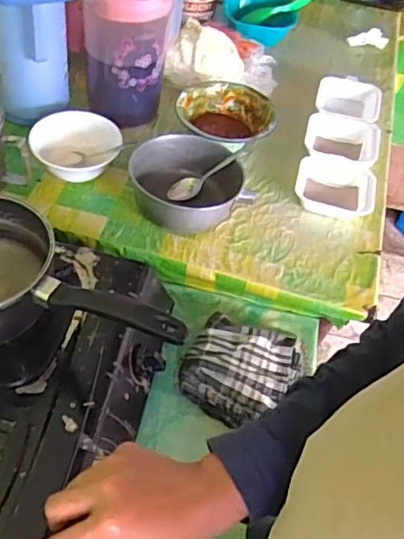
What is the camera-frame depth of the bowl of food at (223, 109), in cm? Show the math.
Edges: (175, 105), (275, 117)
Actual size across the view ≈ 18.9 cm
Size in the image = √((275 - 175)² + (117 - 105)²) = 101 px
Focal length ≈ 580 px
Depth = focal length · actual size / size in the image = 580 · 18.9 / 101 = 108.5 cm
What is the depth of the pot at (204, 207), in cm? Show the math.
Edges: (128, 174), (245, 174)
Actual size across the view ≈ 19.4 cm
Size in the image = 245 - 128 = 117 px
Depth = focal length · actual size / size in the image = 580 · 19.4 / 117 = 96.2 cm
